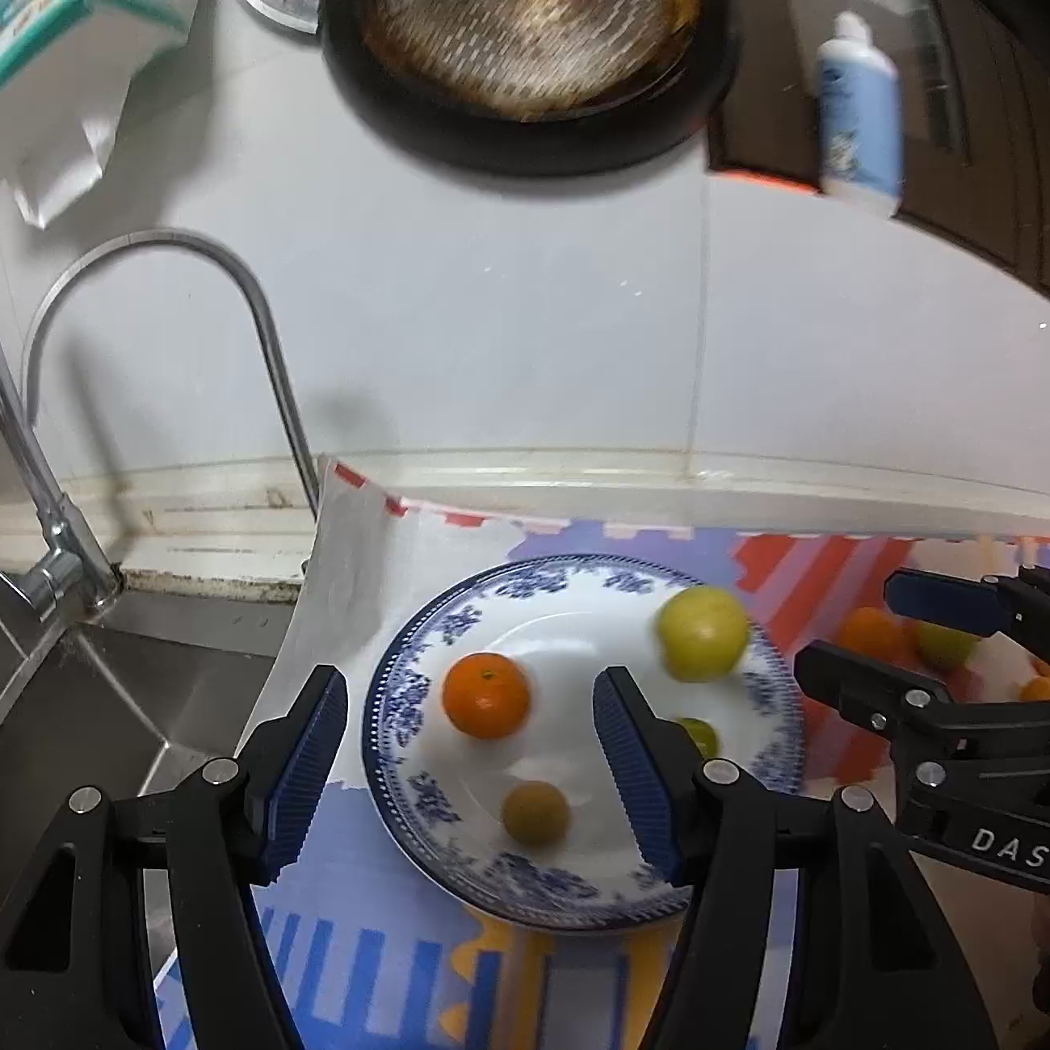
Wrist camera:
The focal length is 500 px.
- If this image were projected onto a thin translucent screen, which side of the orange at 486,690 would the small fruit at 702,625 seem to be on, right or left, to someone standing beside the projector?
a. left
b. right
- b. right
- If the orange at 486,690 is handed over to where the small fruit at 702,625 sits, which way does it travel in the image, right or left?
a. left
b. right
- b. right
